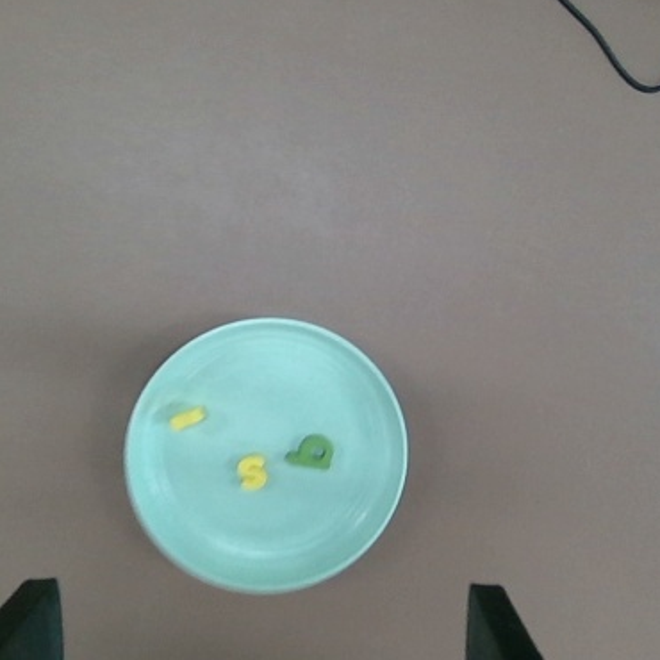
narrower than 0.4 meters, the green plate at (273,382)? yes
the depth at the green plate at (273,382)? around 19.8 inches
